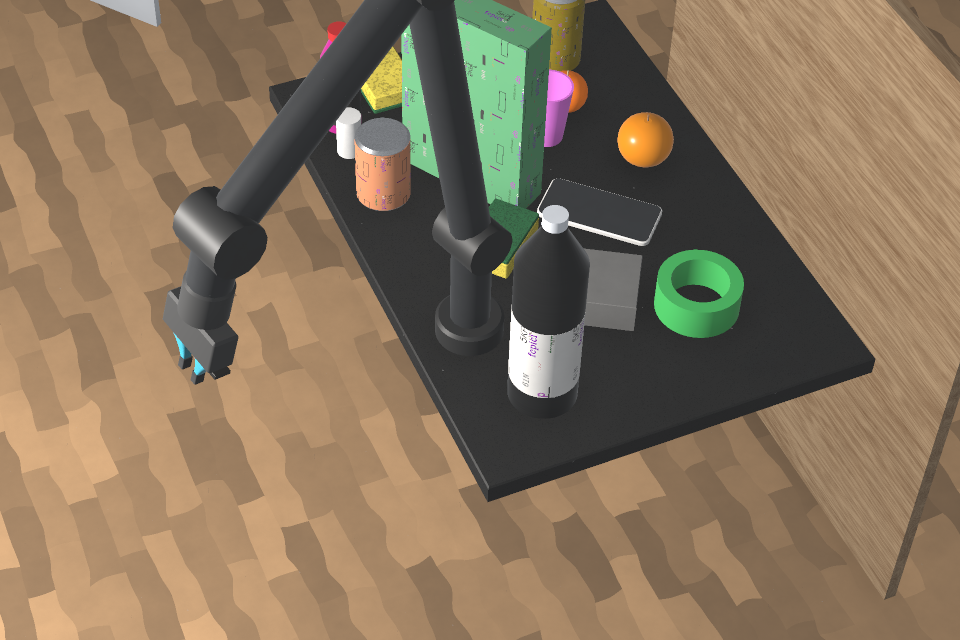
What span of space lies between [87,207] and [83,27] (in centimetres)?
50.8

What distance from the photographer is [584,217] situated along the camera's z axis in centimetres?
260.9

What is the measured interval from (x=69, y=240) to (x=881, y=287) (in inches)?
58.41

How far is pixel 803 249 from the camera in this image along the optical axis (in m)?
2.863

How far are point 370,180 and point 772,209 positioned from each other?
2.235ft

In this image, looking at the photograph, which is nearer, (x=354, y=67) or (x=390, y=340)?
(x=354, y=67)

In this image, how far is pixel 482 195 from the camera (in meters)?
2.263

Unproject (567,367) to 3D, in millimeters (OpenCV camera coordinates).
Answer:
(105, 57, 2323)

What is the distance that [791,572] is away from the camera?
9.774 feet

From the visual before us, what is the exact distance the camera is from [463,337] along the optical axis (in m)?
2.424

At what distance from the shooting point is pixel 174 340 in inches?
128.61

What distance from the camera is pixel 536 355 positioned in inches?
90.49

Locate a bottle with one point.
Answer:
(547, 318)

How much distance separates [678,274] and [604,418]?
0.803 feet

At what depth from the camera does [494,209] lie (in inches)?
101.55

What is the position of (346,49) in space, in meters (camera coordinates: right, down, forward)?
(-0.135, -0.273, 1.955)

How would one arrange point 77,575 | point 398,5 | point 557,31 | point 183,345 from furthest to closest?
point 77,575 > point 557,31 > point 183,345 > point 398,5

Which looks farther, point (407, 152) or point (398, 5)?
point (407, 152)

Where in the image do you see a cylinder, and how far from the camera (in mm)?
(347,132), 2650 mm
